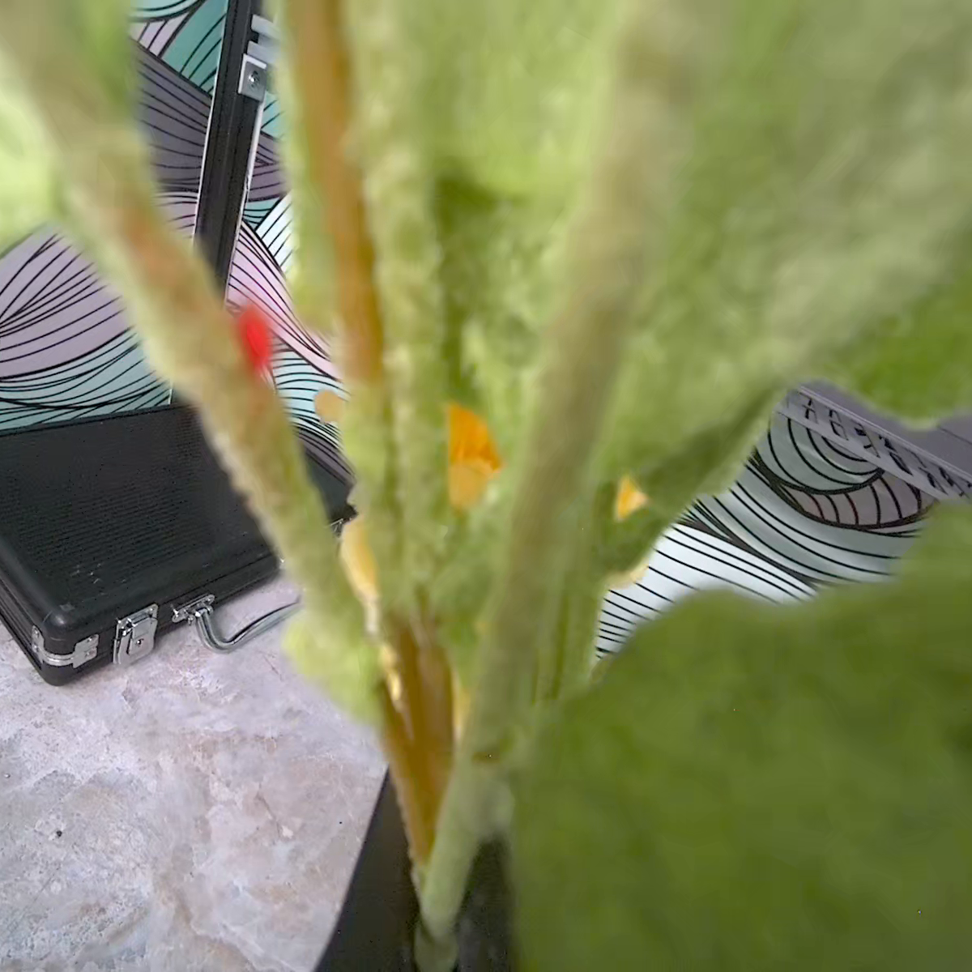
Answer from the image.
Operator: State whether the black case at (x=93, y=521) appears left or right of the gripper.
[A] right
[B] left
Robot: B
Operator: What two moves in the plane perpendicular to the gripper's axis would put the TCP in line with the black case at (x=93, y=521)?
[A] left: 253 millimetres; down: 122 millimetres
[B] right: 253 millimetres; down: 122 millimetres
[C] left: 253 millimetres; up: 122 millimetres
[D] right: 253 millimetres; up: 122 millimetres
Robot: A
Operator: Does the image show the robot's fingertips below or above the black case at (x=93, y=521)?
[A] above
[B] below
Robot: B
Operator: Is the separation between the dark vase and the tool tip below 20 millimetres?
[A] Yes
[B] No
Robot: B
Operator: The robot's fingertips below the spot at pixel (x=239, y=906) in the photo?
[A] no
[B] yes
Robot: A
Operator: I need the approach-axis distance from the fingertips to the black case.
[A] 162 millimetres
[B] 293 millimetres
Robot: B
